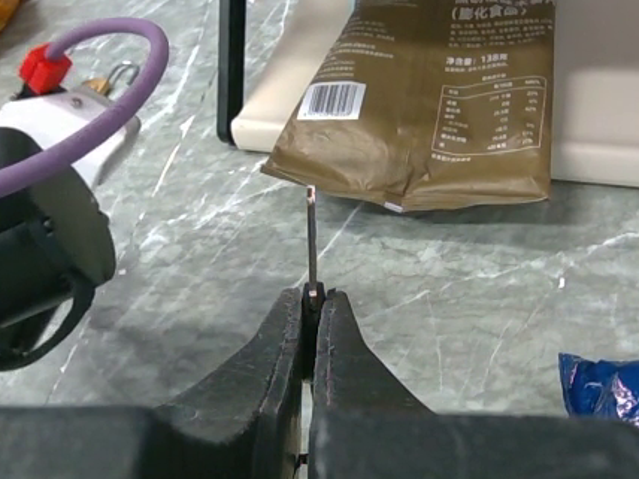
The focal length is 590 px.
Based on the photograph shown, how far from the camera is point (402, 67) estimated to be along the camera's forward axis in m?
0.43

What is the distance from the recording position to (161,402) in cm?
39.8

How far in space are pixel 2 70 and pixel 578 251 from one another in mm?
698

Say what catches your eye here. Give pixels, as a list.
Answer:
- thin silvery-bladed key [312, 235]

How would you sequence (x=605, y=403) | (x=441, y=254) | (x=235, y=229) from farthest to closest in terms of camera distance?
(x=235, y=229) → (x=441, y=254) → (x=605, y=403)

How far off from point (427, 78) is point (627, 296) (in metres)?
0.20

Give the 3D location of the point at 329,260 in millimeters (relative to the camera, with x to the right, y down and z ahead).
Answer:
(7, 15, 424)

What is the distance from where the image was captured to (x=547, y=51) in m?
0.40

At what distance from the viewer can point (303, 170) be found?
41.4 cm

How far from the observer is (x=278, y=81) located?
510mm

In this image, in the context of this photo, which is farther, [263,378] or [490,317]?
[490,317]

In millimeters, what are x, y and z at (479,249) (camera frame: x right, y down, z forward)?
(108, 7, 393)

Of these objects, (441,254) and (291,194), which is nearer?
(441,254)

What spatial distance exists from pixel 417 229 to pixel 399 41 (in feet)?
0.48

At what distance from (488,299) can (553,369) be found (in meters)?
0.06

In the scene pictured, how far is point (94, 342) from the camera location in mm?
443

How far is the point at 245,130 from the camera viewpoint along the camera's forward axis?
0.49 metres

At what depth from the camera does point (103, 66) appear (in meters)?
0.66
